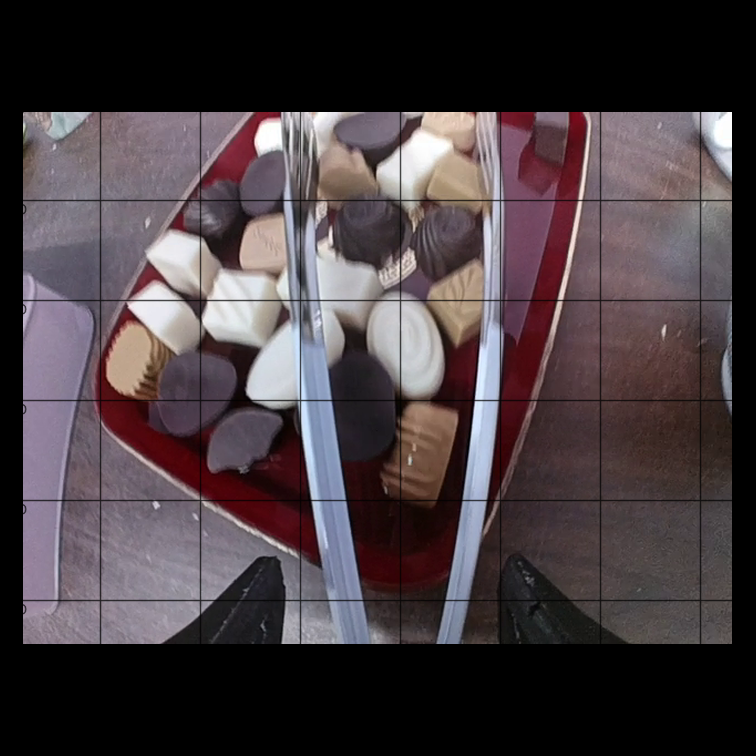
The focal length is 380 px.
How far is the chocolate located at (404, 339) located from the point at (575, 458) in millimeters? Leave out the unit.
76
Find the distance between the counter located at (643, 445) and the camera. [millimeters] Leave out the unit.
120
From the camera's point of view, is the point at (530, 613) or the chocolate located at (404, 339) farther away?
chocolate located at (404, 339)
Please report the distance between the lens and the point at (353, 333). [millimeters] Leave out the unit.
133
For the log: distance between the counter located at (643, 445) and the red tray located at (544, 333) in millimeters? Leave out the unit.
64
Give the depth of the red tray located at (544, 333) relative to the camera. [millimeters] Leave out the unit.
116
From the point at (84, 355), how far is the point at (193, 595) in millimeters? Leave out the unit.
131
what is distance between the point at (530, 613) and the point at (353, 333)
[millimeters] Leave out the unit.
103
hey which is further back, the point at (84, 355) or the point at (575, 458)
point at (84, 355)
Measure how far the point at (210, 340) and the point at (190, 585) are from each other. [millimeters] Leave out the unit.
104
